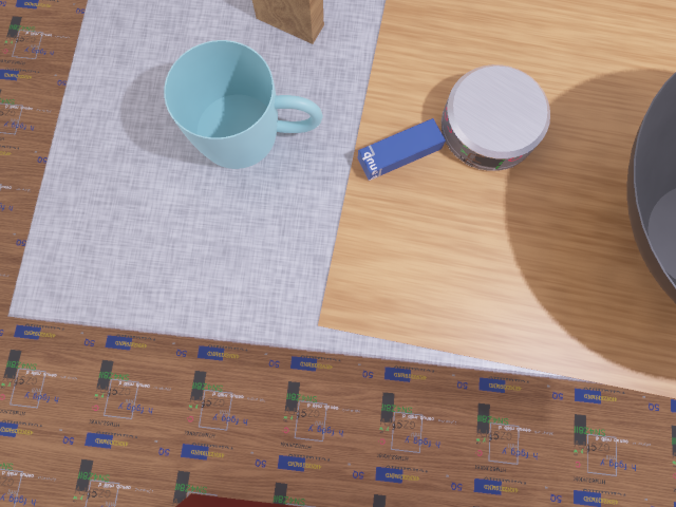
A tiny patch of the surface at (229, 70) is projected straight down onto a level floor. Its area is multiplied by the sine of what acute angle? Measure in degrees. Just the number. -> 5
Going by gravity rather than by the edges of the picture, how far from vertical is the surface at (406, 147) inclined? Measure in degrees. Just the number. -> 90
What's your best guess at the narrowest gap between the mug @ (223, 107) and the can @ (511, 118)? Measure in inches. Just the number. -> 4.1
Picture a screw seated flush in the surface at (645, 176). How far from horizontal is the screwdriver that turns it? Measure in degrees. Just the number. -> 38
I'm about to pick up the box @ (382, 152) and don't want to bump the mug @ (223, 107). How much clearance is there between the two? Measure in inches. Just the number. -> 1.5
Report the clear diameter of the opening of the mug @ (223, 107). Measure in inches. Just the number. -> 3.2
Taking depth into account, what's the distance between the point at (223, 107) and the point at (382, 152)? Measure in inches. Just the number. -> 5.9
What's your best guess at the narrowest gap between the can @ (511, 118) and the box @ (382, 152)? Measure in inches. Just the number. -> 0.2
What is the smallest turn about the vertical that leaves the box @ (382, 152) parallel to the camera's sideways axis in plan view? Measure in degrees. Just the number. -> 25
